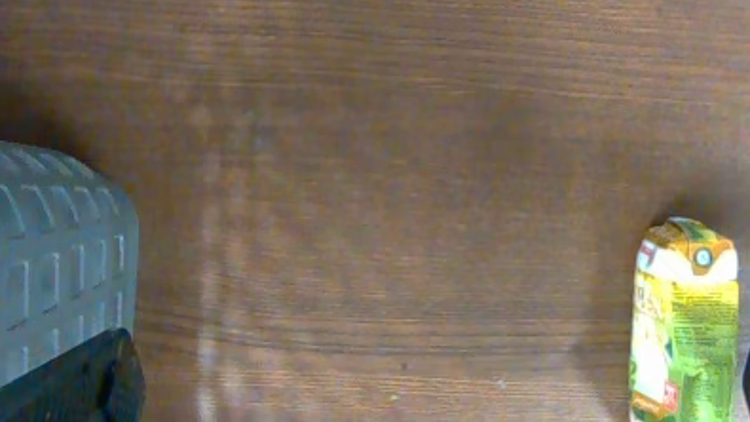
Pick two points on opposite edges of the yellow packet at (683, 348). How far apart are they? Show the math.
Real size ≈ 6.2 cm
Edges: (630, 346), (734, 350)
Size in pixels = √((734 − 630)² + (350 − 346)²) = 104 px
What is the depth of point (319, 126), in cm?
38.7
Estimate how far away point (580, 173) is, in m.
0.387
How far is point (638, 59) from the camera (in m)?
0.389
